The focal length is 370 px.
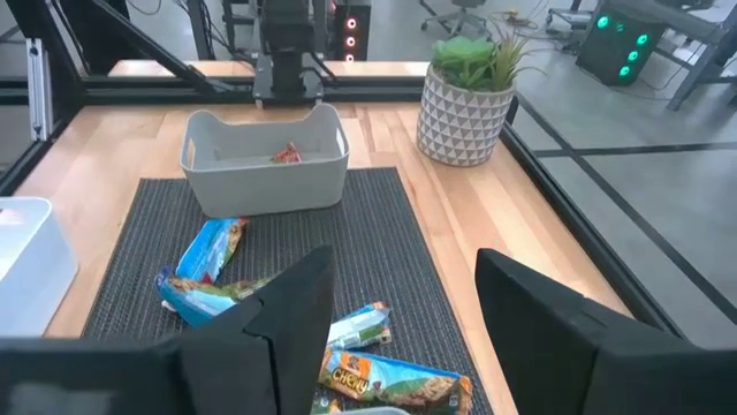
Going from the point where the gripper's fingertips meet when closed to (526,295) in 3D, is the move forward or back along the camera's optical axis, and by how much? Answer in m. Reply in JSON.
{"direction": "back", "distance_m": 0.033}

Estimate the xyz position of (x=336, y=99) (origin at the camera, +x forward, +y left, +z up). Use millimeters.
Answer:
(714, 59, 201)

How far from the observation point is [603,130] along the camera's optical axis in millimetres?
2540

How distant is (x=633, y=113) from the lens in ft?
9.092

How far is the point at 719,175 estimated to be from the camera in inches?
87.16

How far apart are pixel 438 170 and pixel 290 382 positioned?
1.744 feet

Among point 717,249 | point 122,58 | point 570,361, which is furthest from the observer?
point 717,249

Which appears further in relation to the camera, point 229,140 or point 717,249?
point 717,249

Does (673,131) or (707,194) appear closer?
(707,194)

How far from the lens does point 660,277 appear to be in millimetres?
1569

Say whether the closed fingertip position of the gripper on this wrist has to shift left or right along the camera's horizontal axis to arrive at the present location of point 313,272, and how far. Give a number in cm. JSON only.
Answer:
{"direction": "left", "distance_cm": 2.3}

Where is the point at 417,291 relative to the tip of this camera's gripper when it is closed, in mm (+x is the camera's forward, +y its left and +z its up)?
(301, -44, -75)

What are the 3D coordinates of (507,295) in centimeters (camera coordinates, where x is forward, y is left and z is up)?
(8.5, -3.2, -2.0)

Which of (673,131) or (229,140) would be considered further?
(673,131)

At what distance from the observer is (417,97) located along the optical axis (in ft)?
2.425

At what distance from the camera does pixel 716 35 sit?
8.946 ft

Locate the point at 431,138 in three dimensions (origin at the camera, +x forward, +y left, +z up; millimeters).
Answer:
(581, -99, 103)

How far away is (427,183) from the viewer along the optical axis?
553 mm

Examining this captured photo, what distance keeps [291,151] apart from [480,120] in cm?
27.4

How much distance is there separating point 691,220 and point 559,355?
242.2 cm

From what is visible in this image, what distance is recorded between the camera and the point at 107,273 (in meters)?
0.395

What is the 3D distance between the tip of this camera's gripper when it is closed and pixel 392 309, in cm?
29.6

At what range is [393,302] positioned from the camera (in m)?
0.398

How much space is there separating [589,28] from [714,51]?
37.70 inches

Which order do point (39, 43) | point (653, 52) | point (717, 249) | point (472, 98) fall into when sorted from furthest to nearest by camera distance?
point (653, 52) → point (717, 249) → point (39, 43) → point (472, 98)

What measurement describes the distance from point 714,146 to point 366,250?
3.118 metres

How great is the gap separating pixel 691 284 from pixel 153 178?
198.0 cm
